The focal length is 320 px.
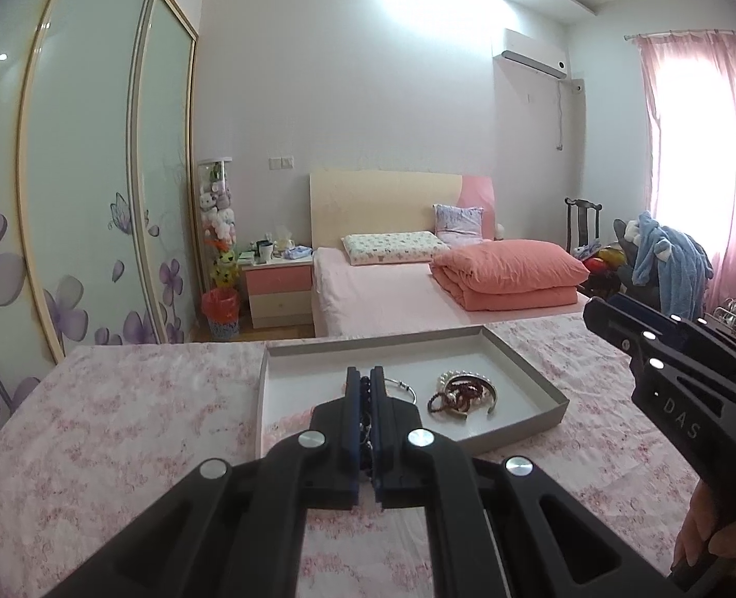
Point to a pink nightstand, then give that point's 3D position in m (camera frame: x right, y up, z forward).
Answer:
(277, 287), at (-0.591, 0.076, 2.022)

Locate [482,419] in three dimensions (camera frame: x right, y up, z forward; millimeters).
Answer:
(129, -135, 322)

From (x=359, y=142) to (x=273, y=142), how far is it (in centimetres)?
62.8

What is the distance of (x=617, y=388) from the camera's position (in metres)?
0.342

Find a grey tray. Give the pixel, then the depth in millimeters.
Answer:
[530, 375], 359 millimeters

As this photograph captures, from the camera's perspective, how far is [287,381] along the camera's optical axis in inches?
15.36

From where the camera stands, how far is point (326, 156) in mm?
2119

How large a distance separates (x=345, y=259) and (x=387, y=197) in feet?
2.042

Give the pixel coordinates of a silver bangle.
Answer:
(402, 387)

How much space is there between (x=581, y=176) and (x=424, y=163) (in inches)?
68.98

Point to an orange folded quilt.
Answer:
(508, 271)

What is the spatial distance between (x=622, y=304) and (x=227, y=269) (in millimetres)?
2181

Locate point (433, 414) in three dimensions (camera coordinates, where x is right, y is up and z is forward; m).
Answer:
(0.074, -0.130, 0.334)

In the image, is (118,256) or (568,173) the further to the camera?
(568,173)

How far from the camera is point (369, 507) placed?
22.5 cm

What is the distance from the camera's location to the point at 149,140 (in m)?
1.241

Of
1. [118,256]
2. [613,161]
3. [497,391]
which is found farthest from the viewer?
[613,161]

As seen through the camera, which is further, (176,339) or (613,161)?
(613,161)

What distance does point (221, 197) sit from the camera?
1.879 meters

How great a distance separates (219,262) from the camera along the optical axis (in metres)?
2.006

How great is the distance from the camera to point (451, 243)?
2.116m

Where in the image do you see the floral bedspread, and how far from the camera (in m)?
(133, 402), 0.317 m
